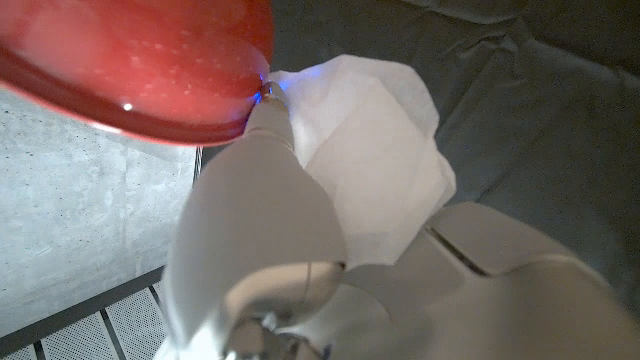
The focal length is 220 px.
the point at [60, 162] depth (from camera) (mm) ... 721
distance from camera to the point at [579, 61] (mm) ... 274
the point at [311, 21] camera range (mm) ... 491
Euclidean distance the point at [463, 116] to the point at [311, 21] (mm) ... 364
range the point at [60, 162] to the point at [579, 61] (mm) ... 1235
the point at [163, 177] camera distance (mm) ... 1020
